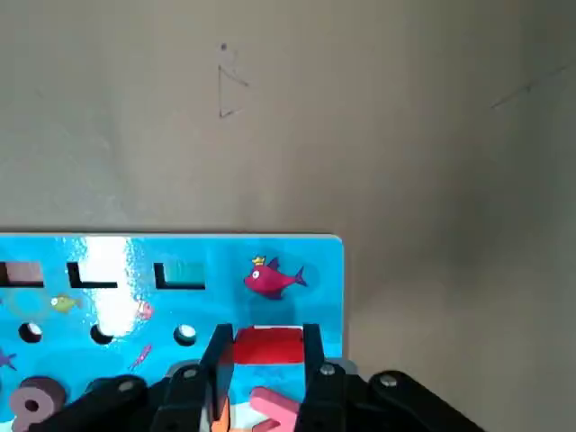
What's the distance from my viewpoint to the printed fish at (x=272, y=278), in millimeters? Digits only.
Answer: 173
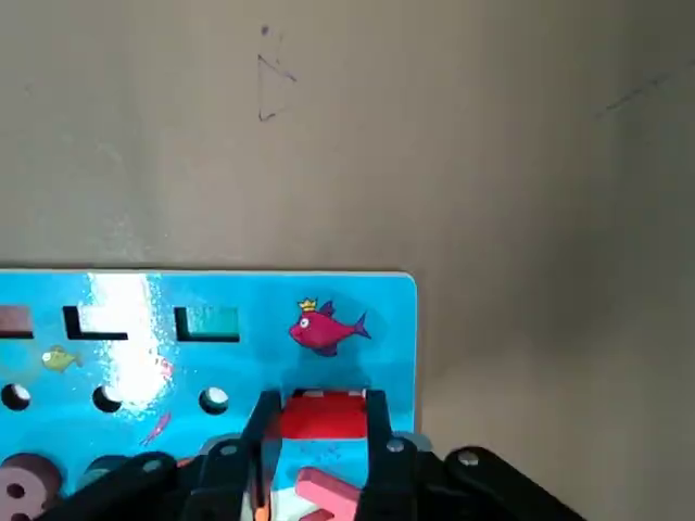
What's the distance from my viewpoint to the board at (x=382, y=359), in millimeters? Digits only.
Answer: 164
